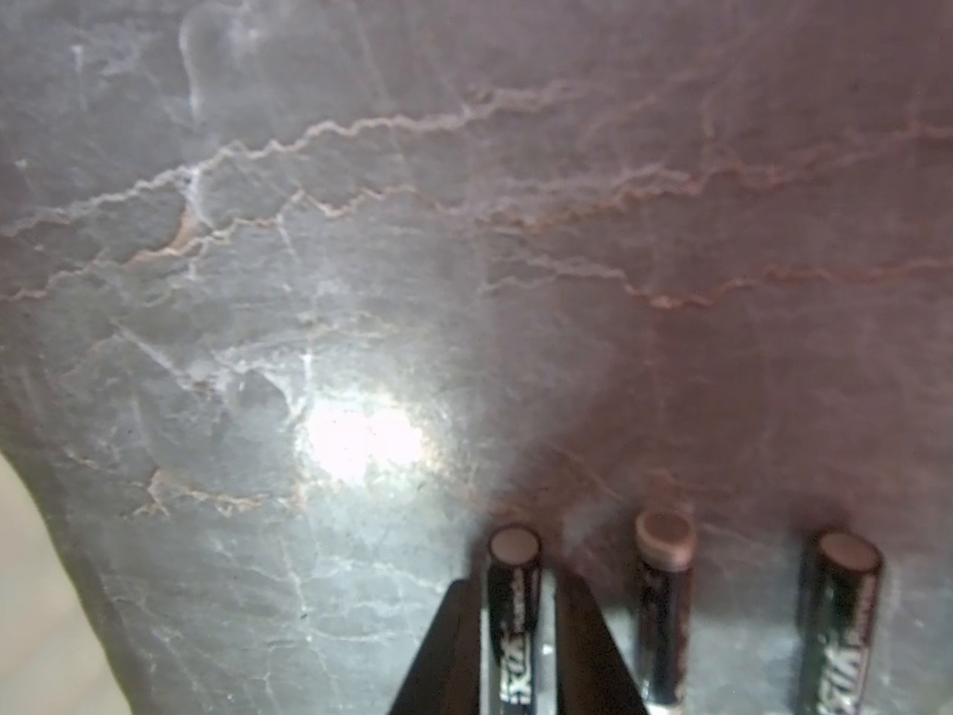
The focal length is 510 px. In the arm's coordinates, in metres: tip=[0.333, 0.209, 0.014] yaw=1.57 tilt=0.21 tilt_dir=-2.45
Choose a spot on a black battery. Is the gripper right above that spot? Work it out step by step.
Black battery: pixel (512, 660)
Going straight down, the gripper lands at: (513, 610)
Gap right in the image ~ 0.001 m
Gap up in the image ~ -0.004 m
Image right, in the arm's axes = (cos(yaw), sin(yaw)) = (cos(1.57), sin(1.57)) = (0.001, 1.000)
Image up, in the arm's axes = (-sin(yaw), cos(yaw)) = (-1.000, 0.001)
Move = gap right * image right + gap up * image up = 0.001 * (0.001, 1.000) + (-0.004) * (-1.000, 0.001) = (0.004, 0.001) m
New position = tip + move = (0.333, 0.209) + (0.004, 0.001) = (0.337, 0.210) m
Distance to move = sqrt(0.004**2 + 0.001**2) = 0.004 m
Lined up (within 0.02 m)? 0.004 < 0.02, so yes
